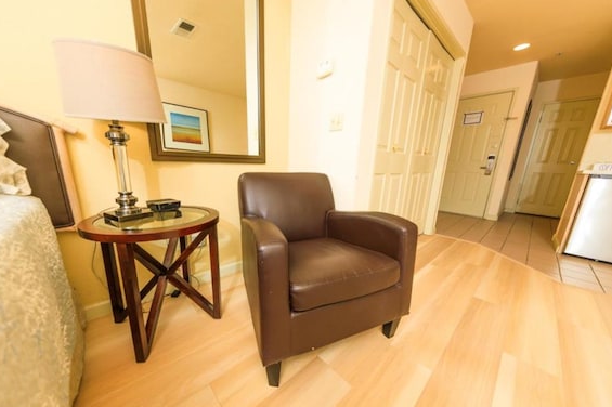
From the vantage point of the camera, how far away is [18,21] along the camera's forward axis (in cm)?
83

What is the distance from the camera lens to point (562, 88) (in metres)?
3.74

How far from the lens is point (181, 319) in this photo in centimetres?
111

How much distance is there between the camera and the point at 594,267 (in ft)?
6.56

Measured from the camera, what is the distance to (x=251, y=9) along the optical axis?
143 cm

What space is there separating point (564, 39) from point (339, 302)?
3.92 meters

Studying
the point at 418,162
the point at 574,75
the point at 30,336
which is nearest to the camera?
the point at 30,336

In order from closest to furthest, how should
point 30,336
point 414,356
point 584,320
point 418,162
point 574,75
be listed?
point 30,336 < point 414,356 < point 584,320 < point 418,162 < point 574,75

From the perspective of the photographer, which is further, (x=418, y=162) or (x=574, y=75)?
(x=574, y=75)

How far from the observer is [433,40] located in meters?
1.98

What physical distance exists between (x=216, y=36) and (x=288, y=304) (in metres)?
1.51

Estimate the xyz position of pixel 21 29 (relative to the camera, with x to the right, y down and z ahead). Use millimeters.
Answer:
(-1075, -649, 837)

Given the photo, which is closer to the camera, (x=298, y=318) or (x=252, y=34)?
(x=298, y=318)

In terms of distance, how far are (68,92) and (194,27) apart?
0.79m

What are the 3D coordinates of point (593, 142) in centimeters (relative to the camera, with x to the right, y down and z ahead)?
(281, -59, 233)

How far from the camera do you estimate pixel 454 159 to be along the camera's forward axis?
378 centimetres

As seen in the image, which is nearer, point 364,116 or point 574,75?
point 364,116

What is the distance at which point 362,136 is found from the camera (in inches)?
54.5

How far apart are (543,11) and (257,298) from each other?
11.3ft

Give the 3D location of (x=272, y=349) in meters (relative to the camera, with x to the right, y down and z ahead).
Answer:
(-0.12, 0.50, 0.74)

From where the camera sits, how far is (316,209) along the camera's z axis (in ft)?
4.36

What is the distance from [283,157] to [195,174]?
0.67 meters

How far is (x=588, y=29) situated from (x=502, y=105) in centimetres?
96
